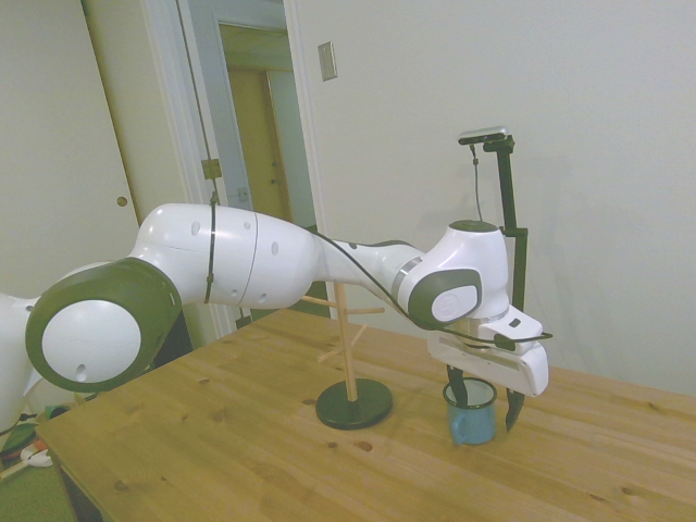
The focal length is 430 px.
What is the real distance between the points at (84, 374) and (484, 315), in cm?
48.2
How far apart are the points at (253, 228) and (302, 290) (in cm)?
8.8
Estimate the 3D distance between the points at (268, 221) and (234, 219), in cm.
3.5
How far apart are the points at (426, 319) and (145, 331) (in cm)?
33.6
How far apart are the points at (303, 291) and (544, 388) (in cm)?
38.0
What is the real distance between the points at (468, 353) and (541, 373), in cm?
11.3
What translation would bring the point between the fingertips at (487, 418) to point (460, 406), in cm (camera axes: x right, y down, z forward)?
-4.0, -1.3, 2.3
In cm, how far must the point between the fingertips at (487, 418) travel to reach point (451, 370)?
9.9
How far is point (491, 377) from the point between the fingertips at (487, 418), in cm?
10.8
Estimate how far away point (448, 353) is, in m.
0.711
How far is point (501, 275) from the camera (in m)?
0.592
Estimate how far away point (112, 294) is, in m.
0.349
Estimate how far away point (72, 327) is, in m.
0.331
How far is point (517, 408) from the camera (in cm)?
66.3
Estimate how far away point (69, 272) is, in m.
0.412
